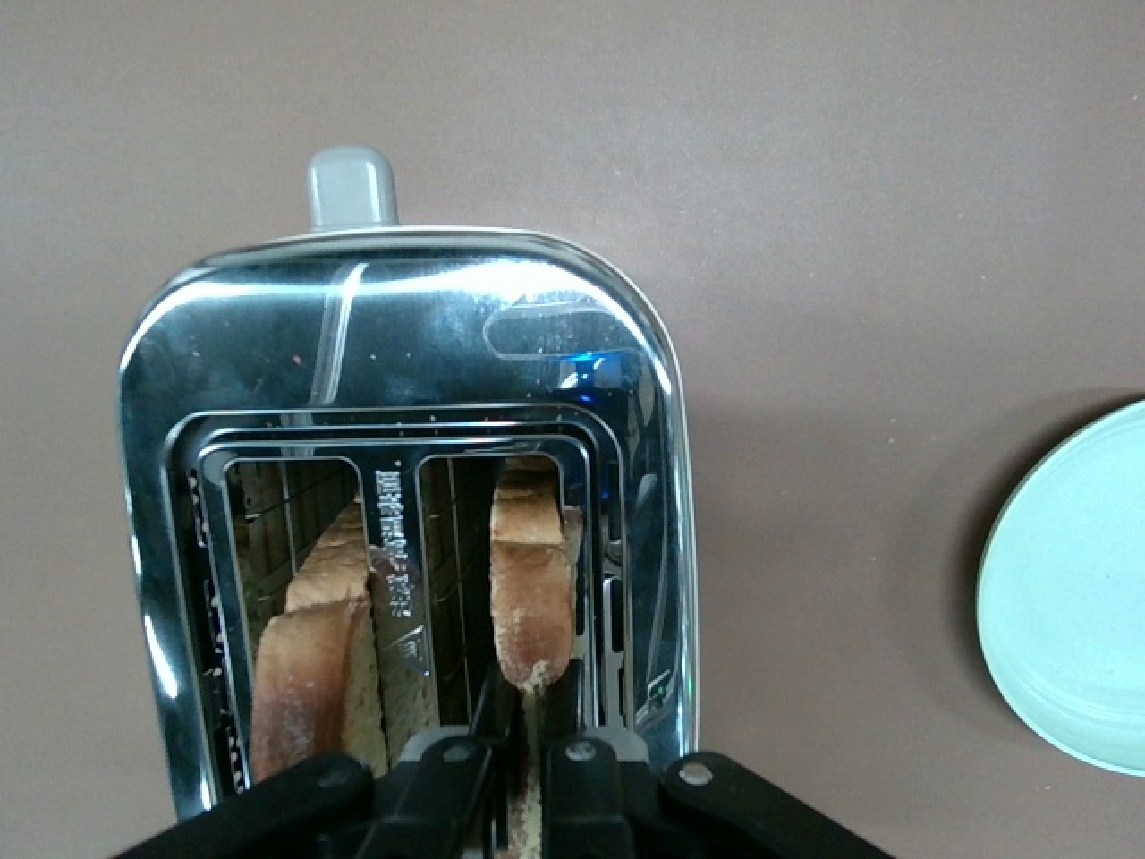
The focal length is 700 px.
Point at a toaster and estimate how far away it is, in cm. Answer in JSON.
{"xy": [364, 358], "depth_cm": 16.7}
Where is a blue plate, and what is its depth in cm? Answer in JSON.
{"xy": [1063, 564], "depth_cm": 34.7}
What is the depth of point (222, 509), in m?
0.183
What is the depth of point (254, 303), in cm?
16.7
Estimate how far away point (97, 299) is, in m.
0.360
